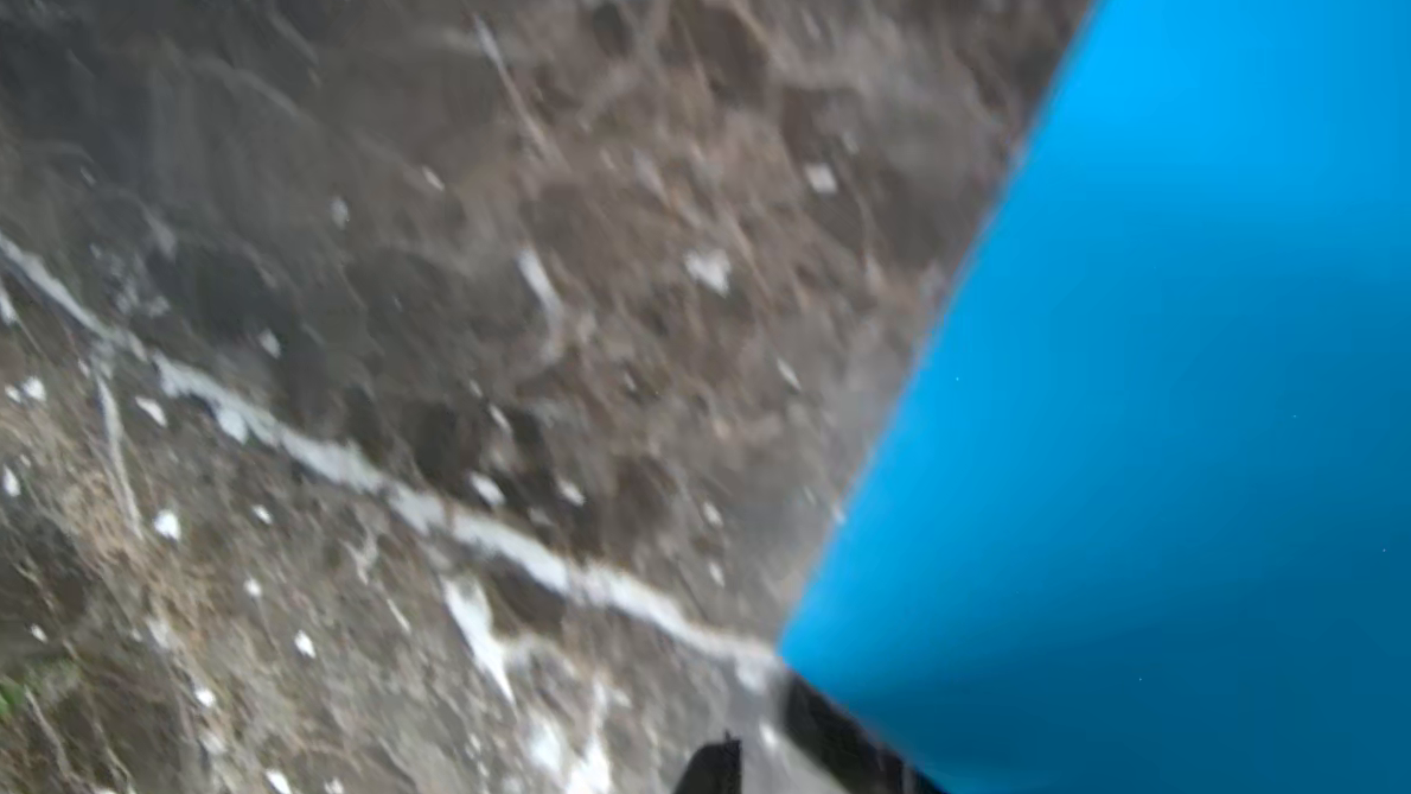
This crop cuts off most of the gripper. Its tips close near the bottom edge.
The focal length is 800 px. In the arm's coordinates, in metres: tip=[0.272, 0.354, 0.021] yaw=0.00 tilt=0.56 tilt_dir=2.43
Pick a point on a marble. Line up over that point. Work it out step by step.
Marble: at (382, 25)
Going straight down, the gripper lands at: (836, 744)
Error right in the picture ≈ -0.074 m
Error up in the picture ≈ 0.088 m
Picture right, in the arm's axes = (cos(yaw), sin(yaw)) = (cos(0.00), sin(0.00)) = (1.000, 0.000)
Picture up, in the arm's axes = (-sin(yaw), cos(yaw)) = (0.000, 1.000)
Move = error right × picture right + error up × picture up = -0.074 × (1.000, 0.000) + 0.088 × (0.000, 1.000) = (-0.074, 0.088) m
Goal = tip + move = (0.272, 0.354) + (-0.074, 0.088) = (0.198, 0.442) m
Length of the move = √((-0.074)² + 0.088²) = 0.115 m
Lined up before moving (within 0.02 m)? 0.115 ≥ 0.02, so no
